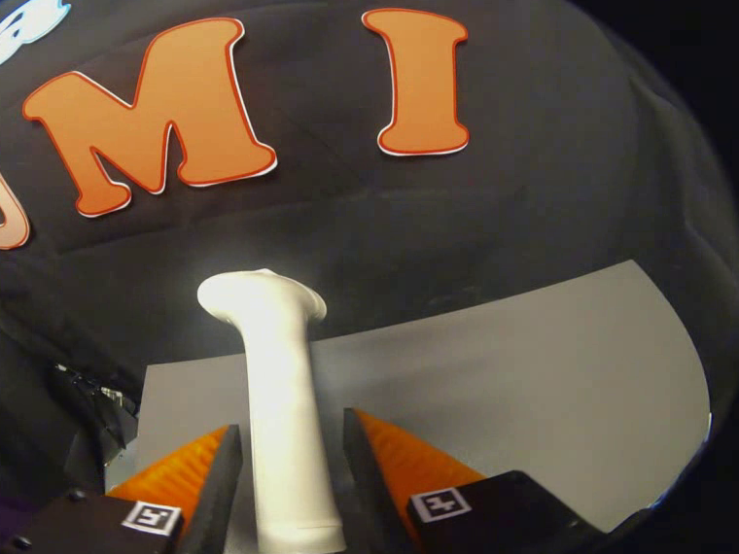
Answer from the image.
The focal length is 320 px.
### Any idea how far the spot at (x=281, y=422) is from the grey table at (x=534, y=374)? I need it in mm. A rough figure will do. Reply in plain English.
The spot at (x=281, y=422) and the grey table at (x=534, y=374) sit about 169 mm from each other.

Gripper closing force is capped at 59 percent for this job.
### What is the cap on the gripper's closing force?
59 percent

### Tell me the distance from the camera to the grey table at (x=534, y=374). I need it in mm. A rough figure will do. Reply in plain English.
The image puts the grey table at (x=534, y=374) at a depth of 190 mm.

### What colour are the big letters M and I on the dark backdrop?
They are orange with a darker red-orange outline.

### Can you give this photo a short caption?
Gripper reaching toward a pale, long-handled object

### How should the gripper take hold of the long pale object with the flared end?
Close gently around its straight shaft.

